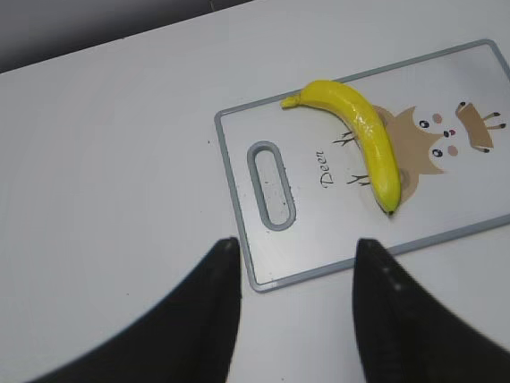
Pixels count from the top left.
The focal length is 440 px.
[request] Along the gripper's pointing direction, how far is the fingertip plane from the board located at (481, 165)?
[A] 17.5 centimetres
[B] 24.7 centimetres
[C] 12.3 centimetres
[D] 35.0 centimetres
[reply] D
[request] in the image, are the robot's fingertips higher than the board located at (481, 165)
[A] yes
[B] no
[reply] B
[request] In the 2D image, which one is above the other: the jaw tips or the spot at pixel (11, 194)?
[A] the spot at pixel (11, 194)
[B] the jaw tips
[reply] A
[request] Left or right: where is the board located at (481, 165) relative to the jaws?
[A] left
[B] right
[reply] B
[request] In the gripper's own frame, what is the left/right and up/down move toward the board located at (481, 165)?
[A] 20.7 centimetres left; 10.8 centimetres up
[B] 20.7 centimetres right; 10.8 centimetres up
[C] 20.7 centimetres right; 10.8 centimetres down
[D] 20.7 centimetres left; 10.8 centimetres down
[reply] C
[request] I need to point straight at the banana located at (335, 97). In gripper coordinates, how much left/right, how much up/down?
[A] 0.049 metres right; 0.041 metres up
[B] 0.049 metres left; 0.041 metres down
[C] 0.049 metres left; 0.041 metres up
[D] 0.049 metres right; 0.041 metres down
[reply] D
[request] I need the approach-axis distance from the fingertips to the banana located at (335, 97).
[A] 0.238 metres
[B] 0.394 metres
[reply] B
